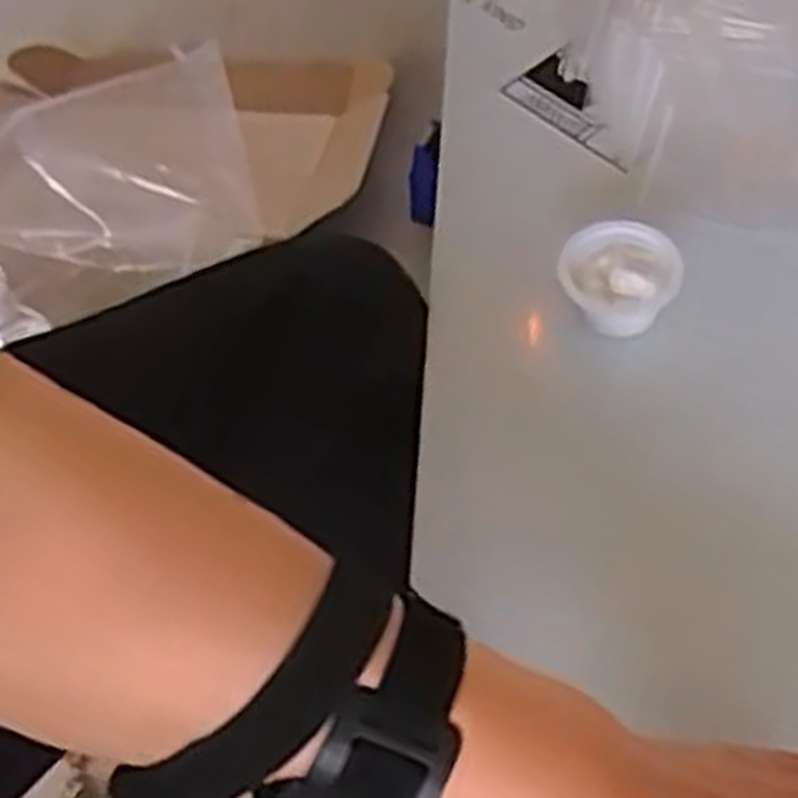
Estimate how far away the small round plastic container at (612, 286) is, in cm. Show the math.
Edge pixels: (556, 274), (684, 274)
Real span ≈ 5.8 cm
Span in the image = 684 − 556 = 128 px
Focal length ≈ 1190 px
Distance = focal length × real span ÷ span in the image = 1190 × 5.8 ÷ 128 = 53.9 cm
